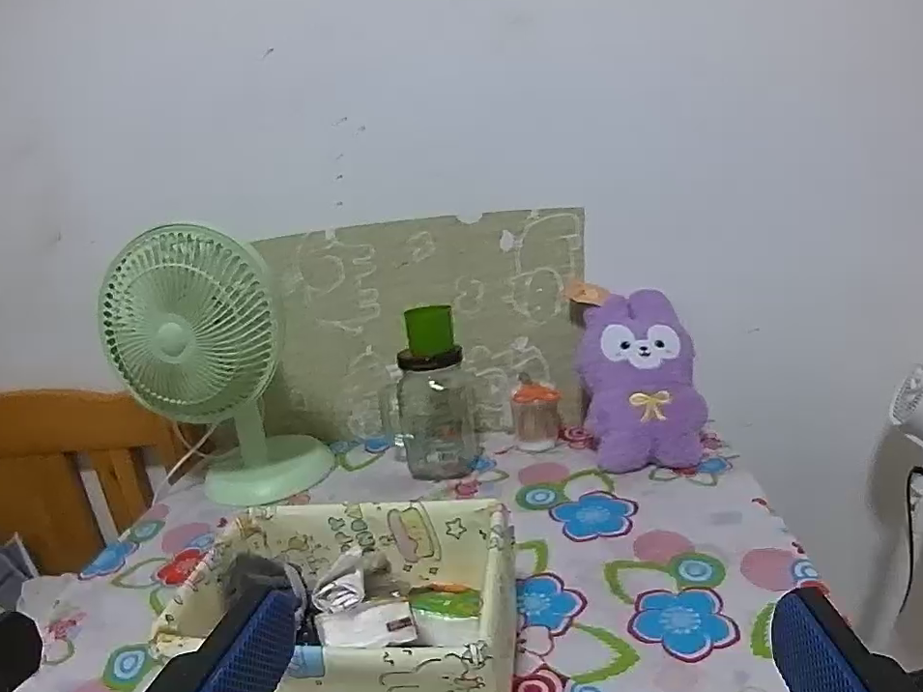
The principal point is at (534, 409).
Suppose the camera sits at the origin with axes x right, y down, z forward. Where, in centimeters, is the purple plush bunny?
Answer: 12.1, -1.1, 62.4
